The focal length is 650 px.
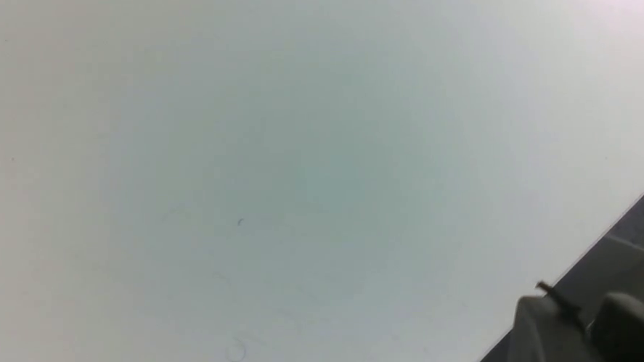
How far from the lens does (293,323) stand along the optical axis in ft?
1.127

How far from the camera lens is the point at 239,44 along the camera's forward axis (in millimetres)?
353

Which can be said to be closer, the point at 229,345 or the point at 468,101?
the point at 229,345

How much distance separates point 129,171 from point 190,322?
0.271 feet

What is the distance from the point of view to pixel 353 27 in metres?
0.369

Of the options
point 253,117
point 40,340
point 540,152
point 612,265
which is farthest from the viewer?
point 612,265

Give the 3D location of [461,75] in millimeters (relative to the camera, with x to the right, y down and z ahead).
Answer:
(81, -61, 380)

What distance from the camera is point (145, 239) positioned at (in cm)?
33.2

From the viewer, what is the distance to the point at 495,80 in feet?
1.261

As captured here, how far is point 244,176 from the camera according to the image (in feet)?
1.136

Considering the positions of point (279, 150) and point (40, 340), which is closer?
point (40, 340)

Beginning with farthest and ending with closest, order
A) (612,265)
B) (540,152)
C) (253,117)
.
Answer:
(612,265) → (540,152) → (253,117)

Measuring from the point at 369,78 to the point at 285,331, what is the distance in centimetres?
14.6

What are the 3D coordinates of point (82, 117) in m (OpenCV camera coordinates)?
(-0.121, -0.032, 0.332)

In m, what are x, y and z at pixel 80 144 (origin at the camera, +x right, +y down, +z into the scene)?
(-0.121, -0.019, 0.330)

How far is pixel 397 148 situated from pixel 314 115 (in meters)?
0.050

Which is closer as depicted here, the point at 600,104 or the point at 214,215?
the point at 214,215

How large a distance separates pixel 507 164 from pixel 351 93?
0.329 feet

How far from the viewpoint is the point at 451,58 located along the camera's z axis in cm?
38.0

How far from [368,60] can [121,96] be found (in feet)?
0.443

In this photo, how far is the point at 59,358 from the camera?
0.318m

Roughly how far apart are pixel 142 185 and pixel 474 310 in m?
0.192

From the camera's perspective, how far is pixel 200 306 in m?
0.334
